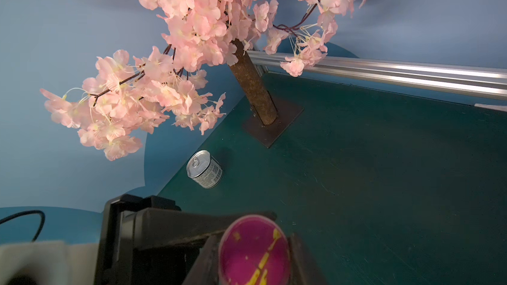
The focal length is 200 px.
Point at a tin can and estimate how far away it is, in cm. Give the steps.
Position in the image: (204, 170)
Edge pixels: (191, 157), (217, 183)
Apparent size = √((217 − 191)² + (183 − 157)²) = 37 px
Real size ≈ 9.4 cm
Distance = focal length × real size / apparent size = 200 × 9.4 / 37 = 50.8 cm
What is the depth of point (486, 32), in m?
0.30
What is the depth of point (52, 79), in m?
0.44
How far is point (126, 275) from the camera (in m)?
0.11
